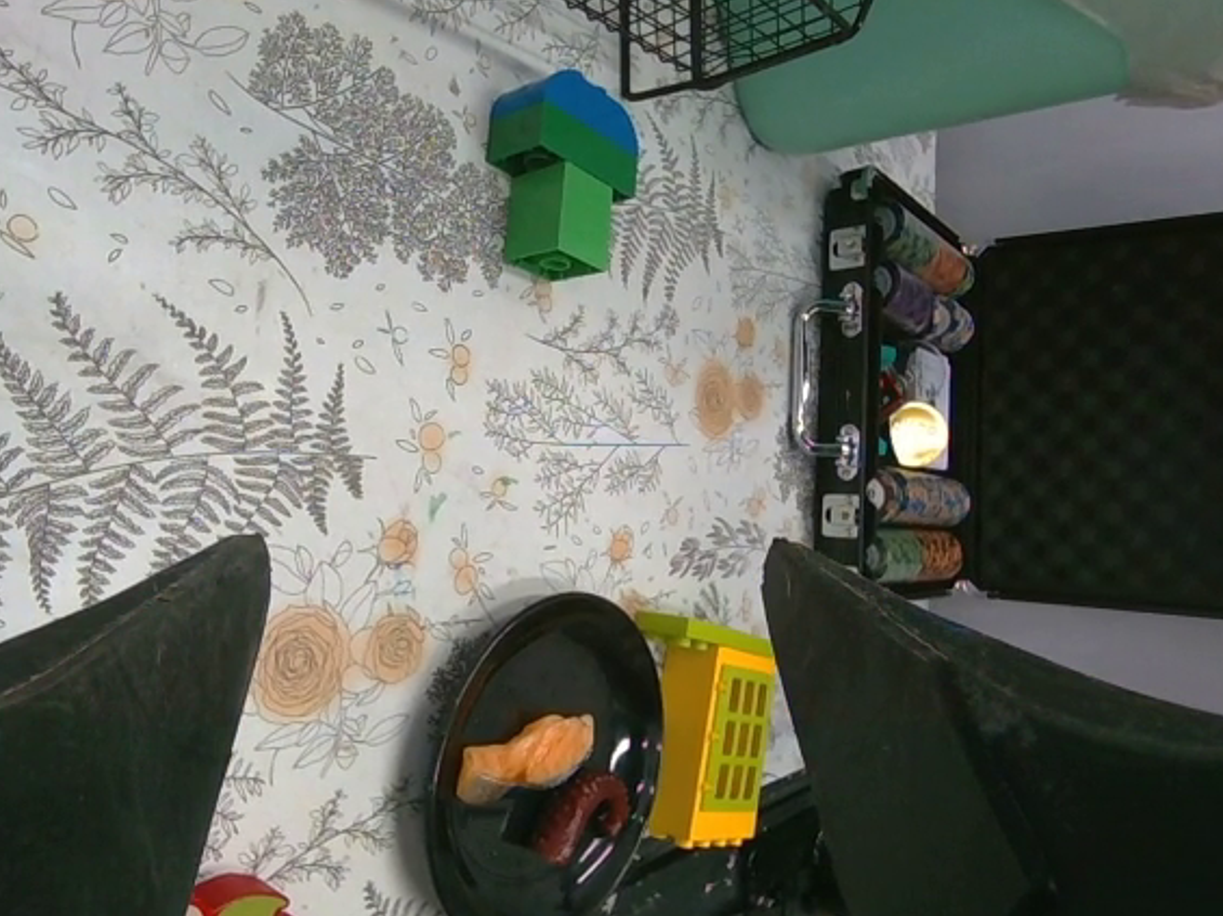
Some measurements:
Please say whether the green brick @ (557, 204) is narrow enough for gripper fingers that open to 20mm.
no
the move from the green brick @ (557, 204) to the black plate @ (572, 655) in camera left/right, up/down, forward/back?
right 8mm, down 193mm and forward 39mm
